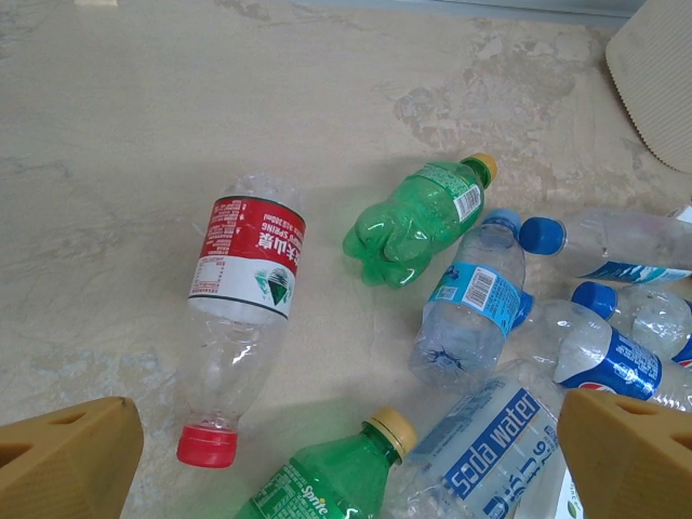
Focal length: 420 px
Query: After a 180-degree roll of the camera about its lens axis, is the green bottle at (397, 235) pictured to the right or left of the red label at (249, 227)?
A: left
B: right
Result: A
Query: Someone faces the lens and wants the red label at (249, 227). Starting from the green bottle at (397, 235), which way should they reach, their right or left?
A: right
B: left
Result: A
